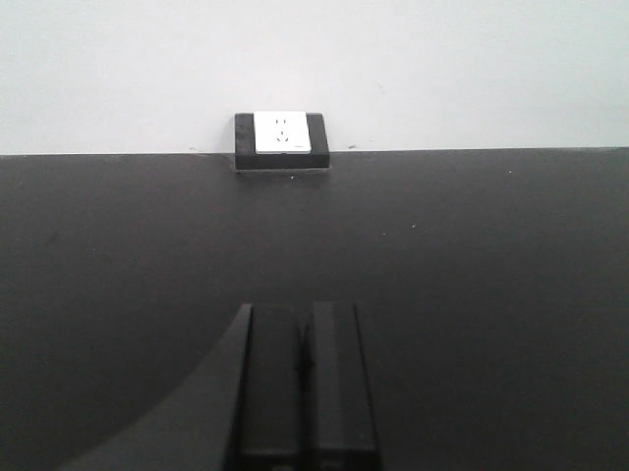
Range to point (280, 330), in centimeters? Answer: about 10.6 cm
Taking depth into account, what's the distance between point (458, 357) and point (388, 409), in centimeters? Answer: about 31.4 cm
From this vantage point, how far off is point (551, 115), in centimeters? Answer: about 89.3 cm
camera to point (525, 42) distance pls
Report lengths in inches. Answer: about 32.5 in
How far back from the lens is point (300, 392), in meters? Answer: about 0.088 m
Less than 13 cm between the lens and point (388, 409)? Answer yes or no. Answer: yes
